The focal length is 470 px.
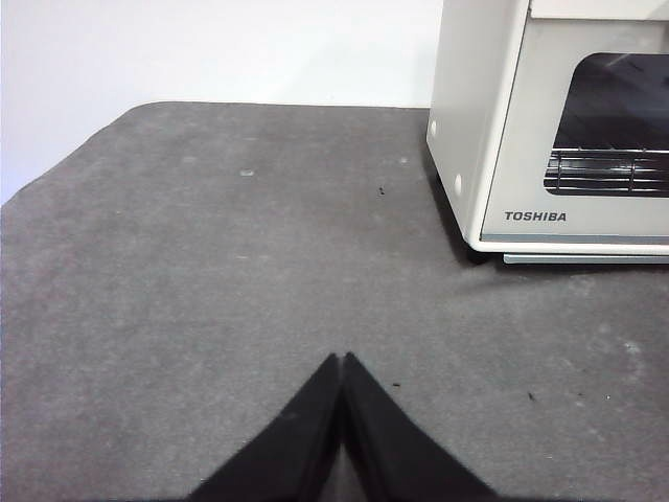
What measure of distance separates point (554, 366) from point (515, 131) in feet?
0.47

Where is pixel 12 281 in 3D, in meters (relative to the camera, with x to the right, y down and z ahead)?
(-0.237, 0.022, 0.342)

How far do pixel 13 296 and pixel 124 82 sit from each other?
1.460ft

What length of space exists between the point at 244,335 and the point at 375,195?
0.22 metres

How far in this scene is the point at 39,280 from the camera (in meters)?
0.34

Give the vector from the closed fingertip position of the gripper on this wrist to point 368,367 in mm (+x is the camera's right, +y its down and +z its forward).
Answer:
(14, 39, 157)

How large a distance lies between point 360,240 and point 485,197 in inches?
4.62

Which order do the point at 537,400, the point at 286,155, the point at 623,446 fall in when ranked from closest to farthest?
the point at 623,446 → the point at 537,400 → the point at 286,155

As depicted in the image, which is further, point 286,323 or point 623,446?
point 286,323

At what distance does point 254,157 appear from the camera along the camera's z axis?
54.2 cm

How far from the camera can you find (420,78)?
0.68m

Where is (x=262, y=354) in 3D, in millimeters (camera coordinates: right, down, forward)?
(-48, 62, 288)

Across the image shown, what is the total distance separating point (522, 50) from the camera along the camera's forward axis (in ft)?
0.87

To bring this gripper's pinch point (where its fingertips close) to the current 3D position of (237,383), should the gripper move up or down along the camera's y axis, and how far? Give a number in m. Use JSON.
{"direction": "down", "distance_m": 0.045}

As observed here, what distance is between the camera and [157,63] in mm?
660

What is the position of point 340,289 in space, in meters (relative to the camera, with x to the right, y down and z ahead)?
(-0.001, 0.027, 0.341)

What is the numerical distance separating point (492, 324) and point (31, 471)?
26.6 centimetres

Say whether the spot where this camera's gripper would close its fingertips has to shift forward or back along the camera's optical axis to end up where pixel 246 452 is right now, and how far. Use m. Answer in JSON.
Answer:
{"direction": "back", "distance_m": 0.044}

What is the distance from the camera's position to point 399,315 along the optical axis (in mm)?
319

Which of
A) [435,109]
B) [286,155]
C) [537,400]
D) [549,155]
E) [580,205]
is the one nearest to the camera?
[537,400]

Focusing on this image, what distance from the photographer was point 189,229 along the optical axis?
1.338 feet

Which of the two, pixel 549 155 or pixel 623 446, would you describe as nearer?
pixel 623 446

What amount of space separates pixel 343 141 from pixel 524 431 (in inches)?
16.60

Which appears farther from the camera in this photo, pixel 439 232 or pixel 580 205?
pixel 439 232

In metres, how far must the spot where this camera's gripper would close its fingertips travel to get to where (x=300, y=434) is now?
0.04

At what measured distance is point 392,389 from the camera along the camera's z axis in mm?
267

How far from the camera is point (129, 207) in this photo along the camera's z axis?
1.438ft
